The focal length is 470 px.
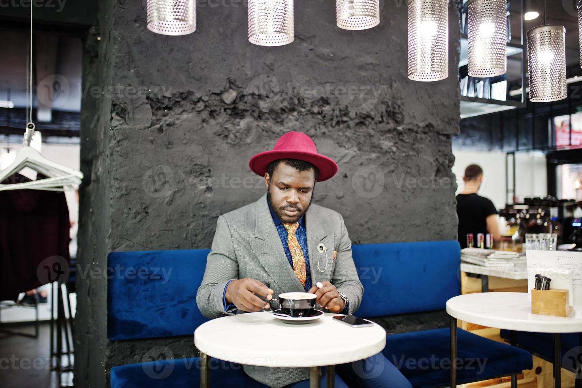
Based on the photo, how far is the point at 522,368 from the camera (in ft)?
7.68

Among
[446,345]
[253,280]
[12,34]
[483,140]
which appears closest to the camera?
[253,280]

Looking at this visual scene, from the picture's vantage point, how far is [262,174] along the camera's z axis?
7.83 feet

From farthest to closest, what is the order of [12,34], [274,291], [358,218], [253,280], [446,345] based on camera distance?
[12,34] > [358,218] > [446,345] > [274,291] > [253,280]

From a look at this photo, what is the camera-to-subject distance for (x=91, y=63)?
9.02ft

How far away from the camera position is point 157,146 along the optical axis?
246 centimetres

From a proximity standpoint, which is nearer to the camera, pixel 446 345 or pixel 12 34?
pixel 446 345

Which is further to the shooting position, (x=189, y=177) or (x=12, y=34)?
(x=12, y=34)

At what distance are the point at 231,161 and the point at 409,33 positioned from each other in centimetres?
114

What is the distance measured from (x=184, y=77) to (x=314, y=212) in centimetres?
101

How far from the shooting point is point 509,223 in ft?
14.7

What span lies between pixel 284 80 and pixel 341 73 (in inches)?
15.5

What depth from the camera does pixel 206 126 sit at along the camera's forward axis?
256cm

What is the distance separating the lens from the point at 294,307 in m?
1.61

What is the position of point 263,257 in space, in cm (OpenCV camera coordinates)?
(-12, 28, 208)

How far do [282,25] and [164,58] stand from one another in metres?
0.89

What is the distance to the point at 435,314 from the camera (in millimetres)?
3039

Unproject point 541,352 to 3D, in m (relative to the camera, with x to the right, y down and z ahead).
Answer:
(1.37, 0.86, 2.54)

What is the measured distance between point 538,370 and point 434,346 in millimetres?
1182

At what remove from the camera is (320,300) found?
5.83ft

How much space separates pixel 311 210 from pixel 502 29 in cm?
126

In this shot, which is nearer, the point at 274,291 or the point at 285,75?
the point at 274,291

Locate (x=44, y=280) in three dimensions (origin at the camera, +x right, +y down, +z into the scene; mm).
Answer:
(-1288, 453, 2438)
